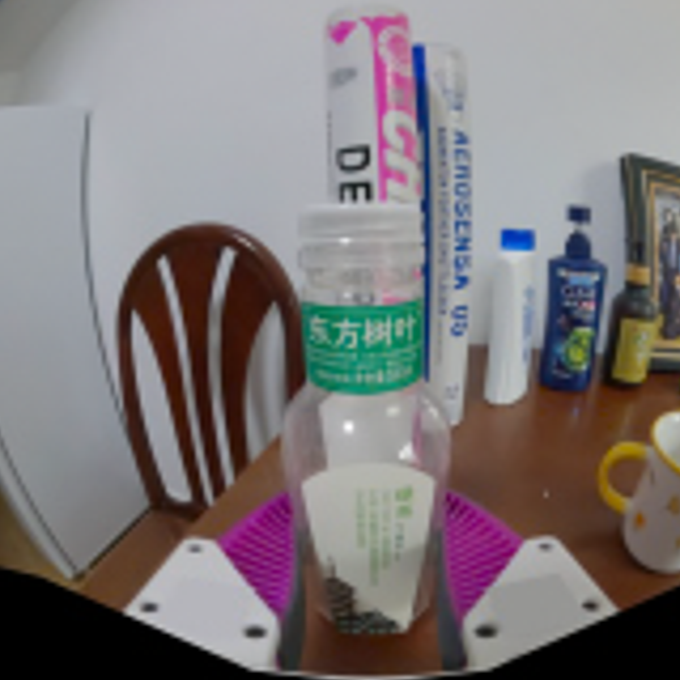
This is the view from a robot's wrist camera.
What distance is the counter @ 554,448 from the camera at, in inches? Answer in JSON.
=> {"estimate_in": 12.1}
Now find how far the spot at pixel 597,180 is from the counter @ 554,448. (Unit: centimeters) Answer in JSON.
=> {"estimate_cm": 45.2}
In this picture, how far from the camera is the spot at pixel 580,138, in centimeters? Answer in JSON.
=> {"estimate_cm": 44.4}
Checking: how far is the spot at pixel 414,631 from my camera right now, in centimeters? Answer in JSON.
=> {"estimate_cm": 15.9}
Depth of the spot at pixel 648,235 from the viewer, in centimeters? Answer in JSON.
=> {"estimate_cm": 39.4}
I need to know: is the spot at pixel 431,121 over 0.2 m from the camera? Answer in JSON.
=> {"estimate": true}
